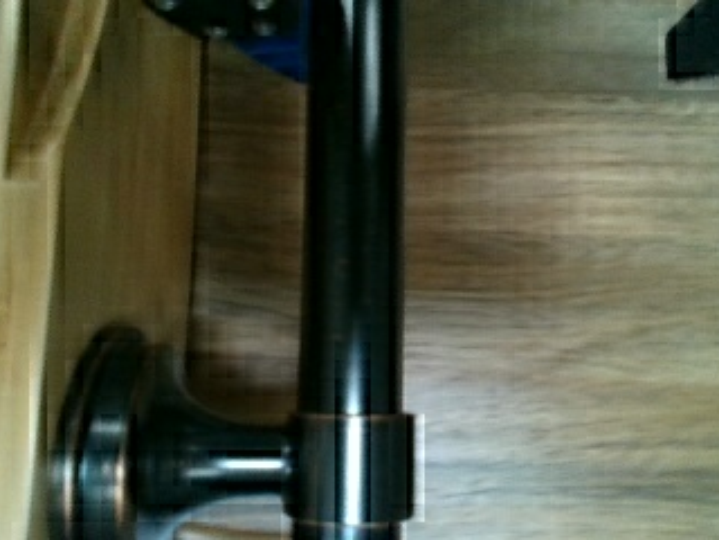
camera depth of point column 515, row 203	212 mm
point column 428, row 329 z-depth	206 mm
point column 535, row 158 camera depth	214 mm
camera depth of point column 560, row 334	206 mm
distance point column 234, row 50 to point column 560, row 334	133 mm
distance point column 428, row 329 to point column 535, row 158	63 mm
